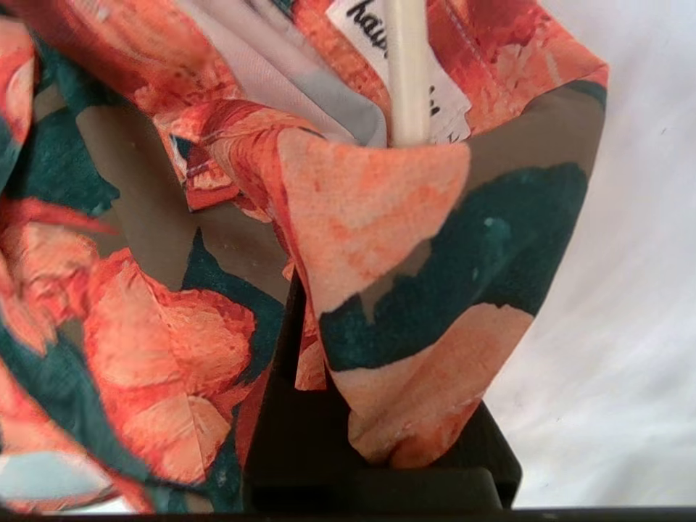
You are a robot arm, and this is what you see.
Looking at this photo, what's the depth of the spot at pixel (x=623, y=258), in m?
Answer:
It's about 0.146 metres away.
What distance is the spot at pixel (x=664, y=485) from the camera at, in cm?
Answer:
17.3 centimetres.
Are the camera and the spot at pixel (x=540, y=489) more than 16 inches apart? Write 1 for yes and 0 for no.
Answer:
0
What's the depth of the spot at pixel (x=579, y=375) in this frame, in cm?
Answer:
About 16.4 centimetres from the camera.
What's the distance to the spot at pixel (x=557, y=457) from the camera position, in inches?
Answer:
Maybe 7.0 inches.
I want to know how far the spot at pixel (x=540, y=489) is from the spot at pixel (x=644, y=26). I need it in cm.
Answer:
About 16.1 centimetres, straight-line.
